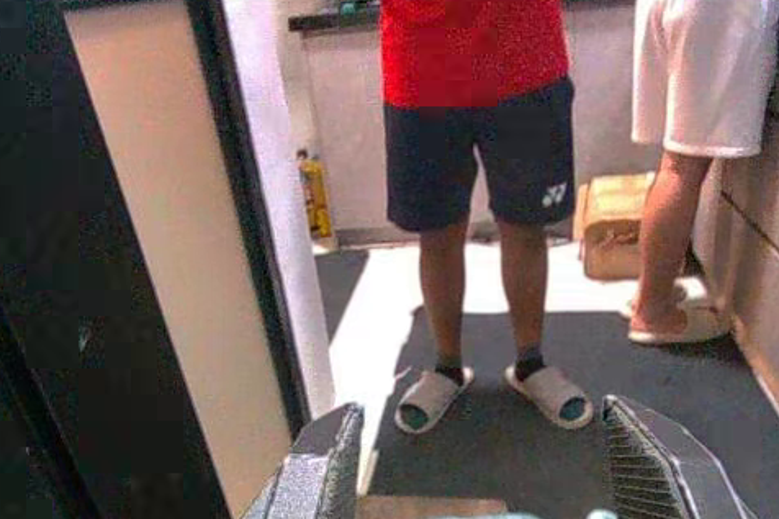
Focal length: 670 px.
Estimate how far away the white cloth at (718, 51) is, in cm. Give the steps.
True span ≈ 27.4 cm
Opposite edges: (636, 47), (776, 55)
Apparent span = √((776 - 636)² + (55 - 47)²) = 140 px
Distance from the camera = focal length · true span / apparent span = 670 · 27.4 / 140 = 131.1 cm
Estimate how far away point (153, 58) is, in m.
0.81
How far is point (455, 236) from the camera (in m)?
1.34
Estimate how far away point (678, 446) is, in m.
0.09
